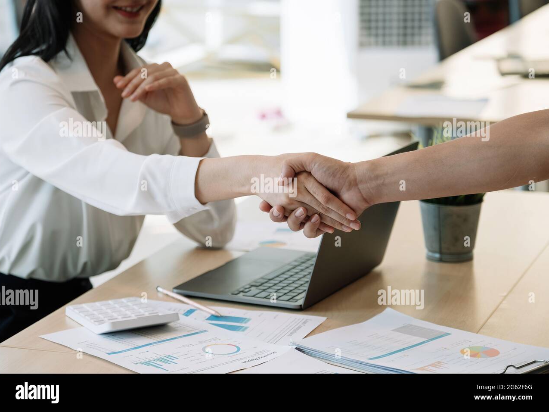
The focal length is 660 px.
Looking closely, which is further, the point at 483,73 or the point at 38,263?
the point at 483,73

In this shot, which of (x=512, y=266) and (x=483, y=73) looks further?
(x=483, y=73)

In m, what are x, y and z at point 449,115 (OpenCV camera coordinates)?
(0.57, -0.29, 2.14)

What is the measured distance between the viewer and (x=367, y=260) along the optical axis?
4.18 feet

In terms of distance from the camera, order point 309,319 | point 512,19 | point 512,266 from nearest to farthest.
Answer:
1. point 309,319
2. point 512,266
3. point 512,19

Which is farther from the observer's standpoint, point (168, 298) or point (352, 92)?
point (352, 92)

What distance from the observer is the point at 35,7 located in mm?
1423

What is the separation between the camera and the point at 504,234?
4.84 ft

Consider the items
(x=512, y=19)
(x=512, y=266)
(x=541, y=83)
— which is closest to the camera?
(x=512, y=266)

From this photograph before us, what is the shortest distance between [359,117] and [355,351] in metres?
1.46

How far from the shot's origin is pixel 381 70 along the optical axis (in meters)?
5.34

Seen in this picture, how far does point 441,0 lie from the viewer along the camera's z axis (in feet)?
11.3

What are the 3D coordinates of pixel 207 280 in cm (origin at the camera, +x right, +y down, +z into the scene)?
(-13, 14, 125)

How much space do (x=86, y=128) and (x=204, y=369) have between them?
58cm

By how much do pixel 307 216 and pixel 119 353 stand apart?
0.48 m

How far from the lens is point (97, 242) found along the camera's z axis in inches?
57.7

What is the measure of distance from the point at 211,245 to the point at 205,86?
6372 millimetres

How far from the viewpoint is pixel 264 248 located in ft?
4.73

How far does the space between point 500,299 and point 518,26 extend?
9.96 feet

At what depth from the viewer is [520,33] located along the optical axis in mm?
3505

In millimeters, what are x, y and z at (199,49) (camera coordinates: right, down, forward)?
(-966, -2019, 8491)

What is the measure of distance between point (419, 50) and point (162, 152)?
4.11 metres

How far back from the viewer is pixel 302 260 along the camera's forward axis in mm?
1350
